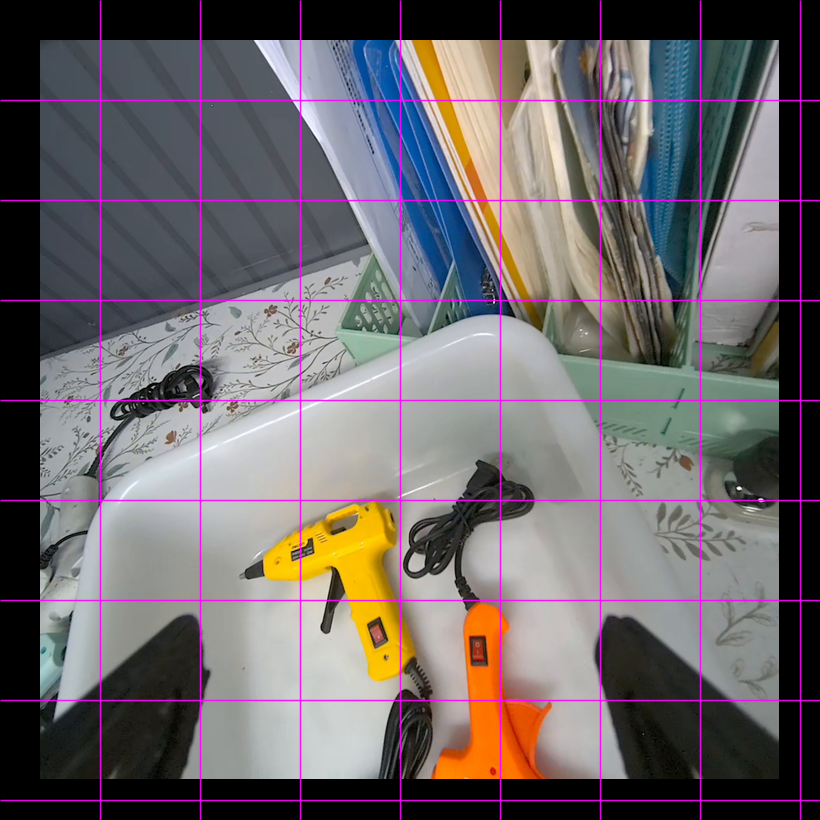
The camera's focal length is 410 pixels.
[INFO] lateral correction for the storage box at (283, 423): Left.
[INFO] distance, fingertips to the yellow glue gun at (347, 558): 226 millimetres.
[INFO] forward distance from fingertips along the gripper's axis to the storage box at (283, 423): 172 millimetres.
